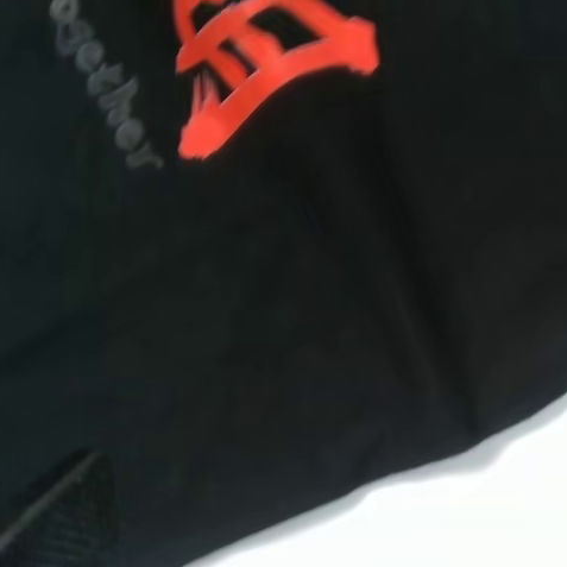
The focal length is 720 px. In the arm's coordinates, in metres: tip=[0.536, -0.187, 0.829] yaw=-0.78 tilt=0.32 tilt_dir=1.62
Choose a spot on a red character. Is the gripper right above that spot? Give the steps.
Red character: pixel (345, 44)
Spot straight below the gripper: (448, 331)
Gap right in the image ≈ -0.031 m
Gap up in the image ≈ 0.080 m
Image right, in the arm's axes = (cos(yaw), sin(yaw)) = (cos(-0.78), sin(-0.78)) = (0.711, -0.703)
Image up, in the arm's axes = (-sin(yaw), cos(yaw)) = (0.703, 0.711)
Move = gap right × image right + gap up × image up = -0.031 × (0.711, -0.703) + 0.080 × (0.703, 0.711) = (0.034, 0.079) m
Target = tip + move = (0.536, -0.187) + (0.034, 0.079) = (0.570, -0.108) m
Length of the move = √(0.034² + 0.079²) = 0.086 m
Lined up (within 0.02 m)? 0.086 ≥ 0.02, so no
